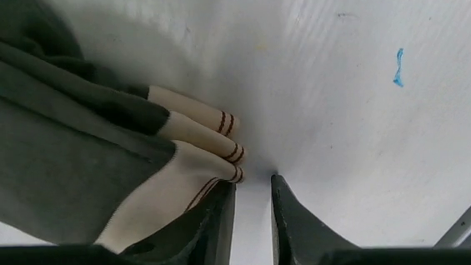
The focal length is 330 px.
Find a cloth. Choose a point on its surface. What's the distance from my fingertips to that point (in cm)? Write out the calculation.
Where the fingertips would meet: at (254, 179), depth ≈ 14.8 cm
Cloth: at (106, 158), depth ≈ 10.4 cm
Forward = object depth − fingertip depth = 10.4 − 14.8 = -4.4 cm
Right of the fingertips ≈ -4.5 cm
Down from the fingertips ≈ -1.4 cm
Straight-line distance = √(forward² + right² + down²) = √((-4.4)² + (-4.5)² + (-1.4)²) = 6.4 cm
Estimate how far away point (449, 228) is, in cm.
18.6
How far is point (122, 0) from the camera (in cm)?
10.4
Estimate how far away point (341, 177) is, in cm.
15.6
